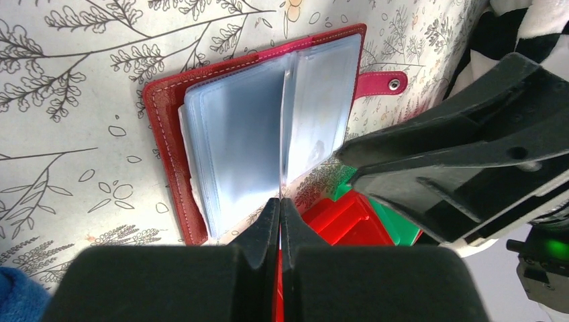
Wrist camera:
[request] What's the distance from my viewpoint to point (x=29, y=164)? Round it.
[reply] Maybe 4 inches.
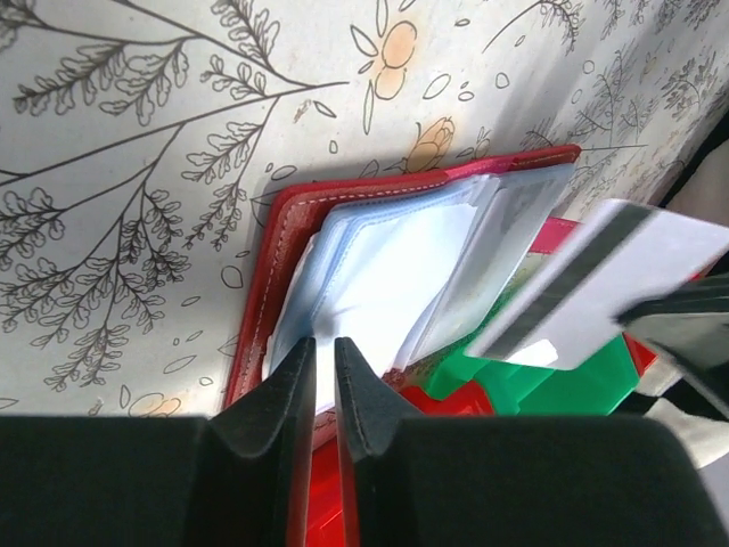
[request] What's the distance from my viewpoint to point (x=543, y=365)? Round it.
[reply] Maybe 9 inches.
